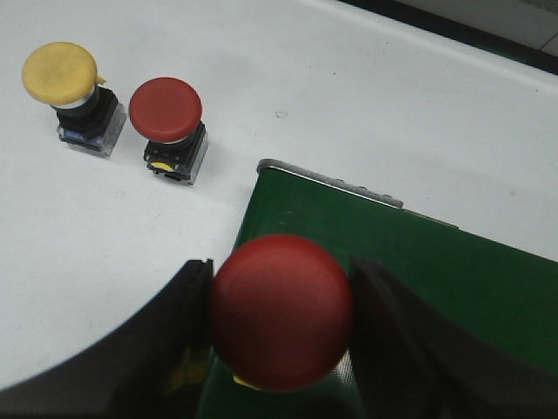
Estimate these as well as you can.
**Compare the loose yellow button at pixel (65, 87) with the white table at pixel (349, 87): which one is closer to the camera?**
Comparing the loose yellow button at pixel (65, 87) and the white table, the smaller distance from the camera belongs to the loose yellow button.

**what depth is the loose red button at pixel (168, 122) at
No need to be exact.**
Measured from the camera, the loose red button at pixel (168, 122) is 23 cm away.

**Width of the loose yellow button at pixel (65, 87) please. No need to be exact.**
A gripper closing on the loose yellow button at pixel (65, 87) needs an opening of about 4 cm.

